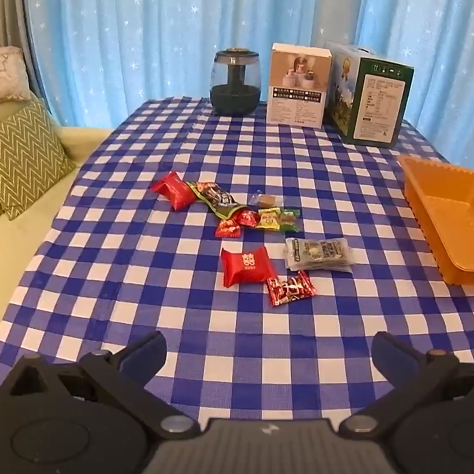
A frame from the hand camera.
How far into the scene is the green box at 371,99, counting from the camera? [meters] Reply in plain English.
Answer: The green box at 371,99 has a depth from the camera of 0.57 meters.
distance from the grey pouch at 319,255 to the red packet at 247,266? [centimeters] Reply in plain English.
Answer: A straight line from the grey pouch at 319,255 to the red packet at 247,266 would be 9 centimeters long.
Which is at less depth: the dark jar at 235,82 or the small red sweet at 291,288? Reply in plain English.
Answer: Looking at the dark jar at 235,82 and the small red sweet at 291,288, what sits nearer the lens is the small red sweet.
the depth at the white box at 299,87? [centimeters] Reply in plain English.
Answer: The z-distance from the camera to the white box at 299,87 is 63 centimeters.
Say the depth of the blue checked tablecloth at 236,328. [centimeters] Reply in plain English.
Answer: In camera coordinates, the blue checked tablecloth at 236,328 has a depth of 32 centimeters.
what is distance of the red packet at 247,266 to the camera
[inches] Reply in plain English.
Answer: The camera sees the red packet at 247,266 at a depth of 14 inches.
